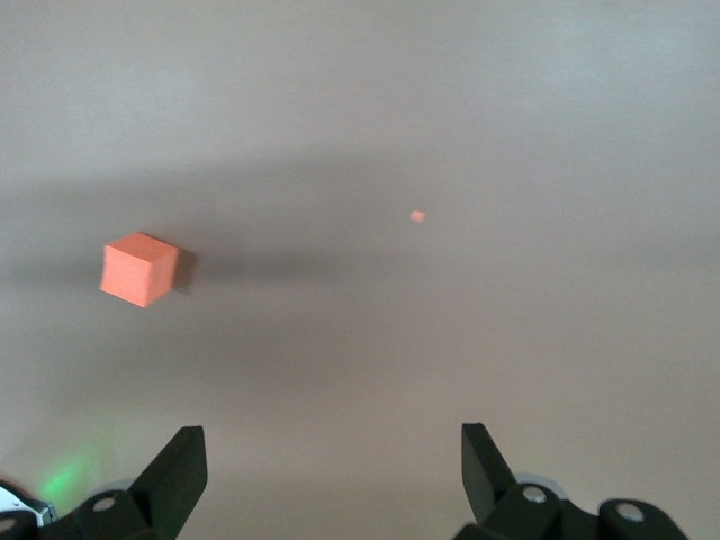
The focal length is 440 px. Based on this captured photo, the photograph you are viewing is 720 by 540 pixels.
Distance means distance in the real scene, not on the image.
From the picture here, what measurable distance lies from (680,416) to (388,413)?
353 mm

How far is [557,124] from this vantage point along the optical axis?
43.0 centimetres

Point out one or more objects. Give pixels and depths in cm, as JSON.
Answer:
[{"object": "orange block", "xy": [141, 269], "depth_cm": 50.7}, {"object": "tiny orange crumb", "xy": [416, 215], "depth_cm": 48.8}]

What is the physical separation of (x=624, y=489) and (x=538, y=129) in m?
0.477

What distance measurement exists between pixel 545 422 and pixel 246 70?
0.549m

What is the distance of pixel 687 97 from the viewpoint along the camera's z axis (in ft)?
1.321

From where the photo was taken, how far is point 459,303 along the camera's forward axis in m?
0.516

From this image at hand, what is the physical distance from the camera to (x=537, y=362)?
524 mm

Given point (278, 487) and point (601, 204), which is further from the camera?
point (278, 487)

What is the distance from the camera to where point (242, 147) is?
19.50 inches

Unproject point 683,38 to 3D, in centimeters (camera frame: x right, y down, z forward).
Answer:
(28.8, -20.9, 38.8)

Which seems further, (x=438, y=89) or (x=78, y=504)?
(x=78, y=504)

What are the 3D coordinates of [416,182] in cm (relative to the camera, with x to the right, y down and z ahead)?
(5.9, -9.7, 47.5)

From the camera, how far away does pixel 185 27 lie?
18.10 inches

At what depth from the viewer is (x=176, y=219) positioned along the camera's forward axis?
0.542 metres

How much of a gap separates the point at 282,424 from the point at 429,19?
21.32 inches

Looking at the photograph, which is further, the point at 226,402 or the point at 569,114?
the point at 226,402

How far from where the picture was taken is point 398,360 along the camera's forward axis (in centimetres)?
55.7
